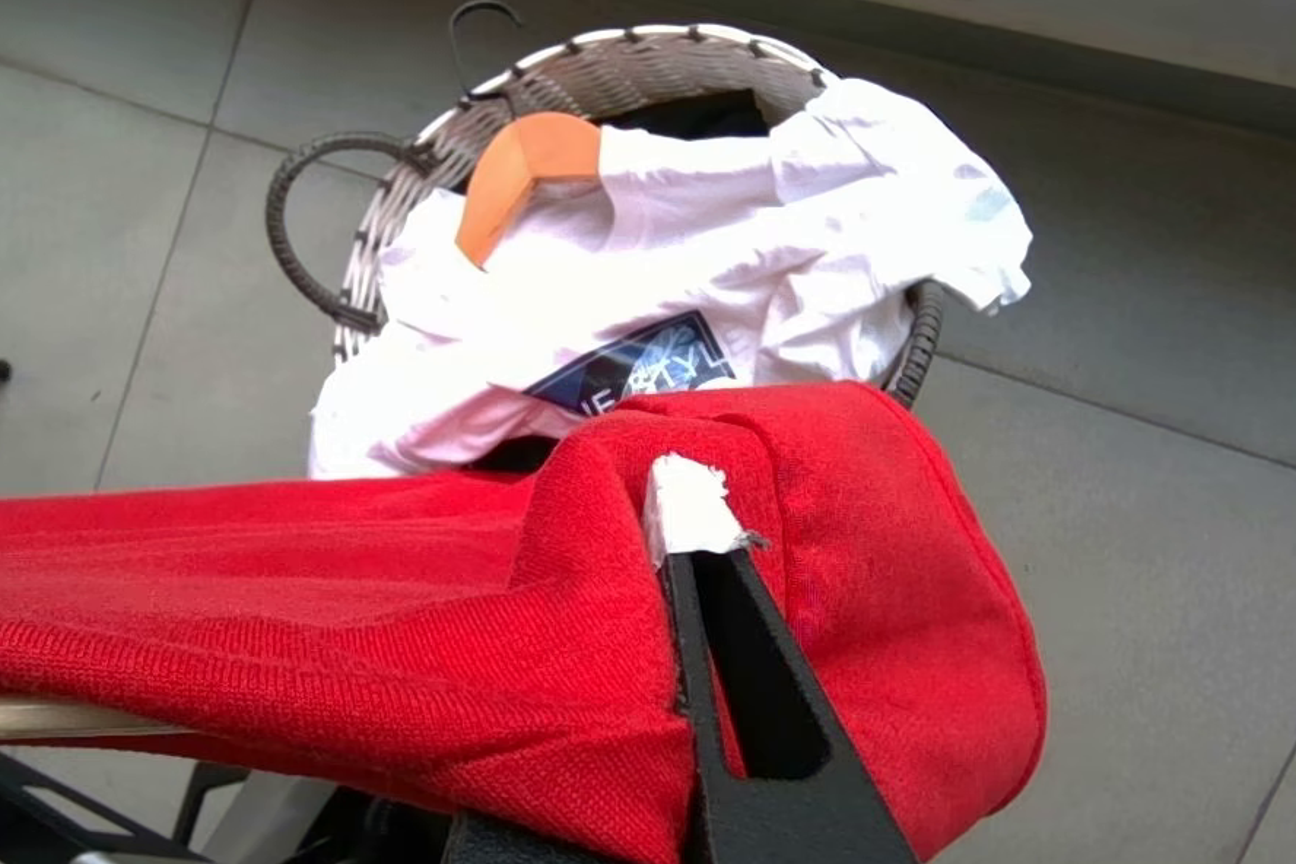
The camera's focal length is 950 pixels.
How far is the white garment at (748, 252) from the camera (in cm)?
58.3
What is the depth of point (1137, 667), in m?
0.780
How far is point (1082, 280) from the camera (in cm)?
80.1
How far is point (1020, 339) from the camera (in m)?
0.818
